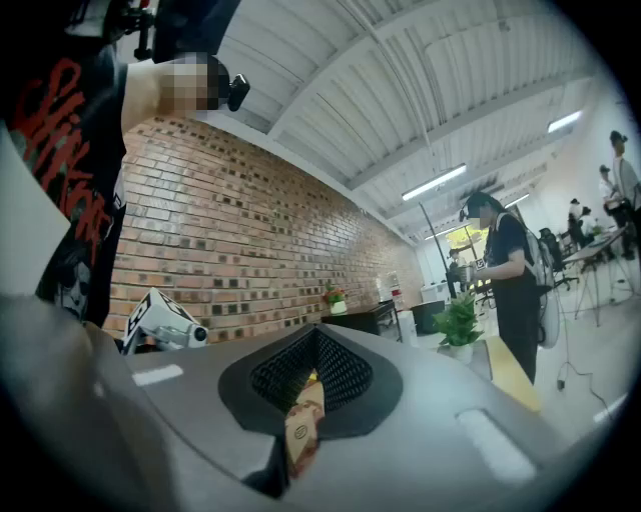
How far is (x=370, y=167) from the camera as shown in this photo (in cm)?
216.6

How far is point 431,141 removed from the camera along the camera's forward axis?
1.51 metres

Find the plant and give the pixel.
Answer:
[458, 325]
